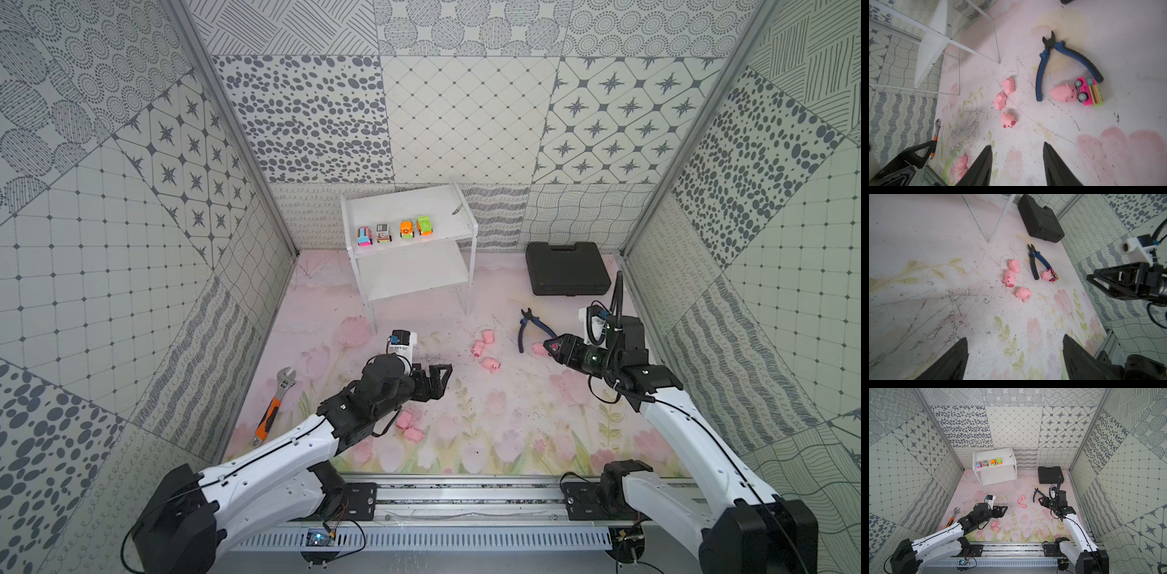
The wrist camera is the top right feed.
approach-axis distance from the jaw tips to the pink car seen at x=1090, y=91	8.7 cm
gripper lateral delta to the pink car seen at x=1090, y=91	right by 11.7 cm
